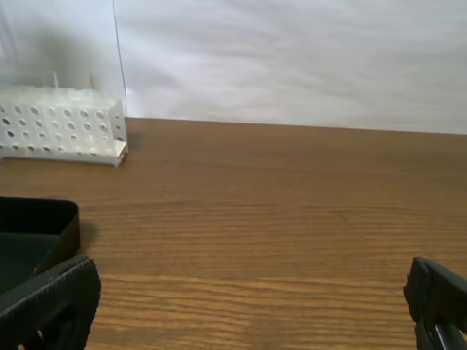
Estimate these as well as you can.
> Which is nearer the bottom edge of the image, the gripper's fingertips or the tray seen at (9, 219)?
the gripper's fingertips
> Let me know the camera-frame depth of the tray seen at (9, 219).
32.1 cm
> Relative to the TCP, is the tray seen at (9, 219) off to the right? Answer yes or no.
no
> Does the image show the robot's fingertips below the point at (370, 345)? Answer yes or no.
no
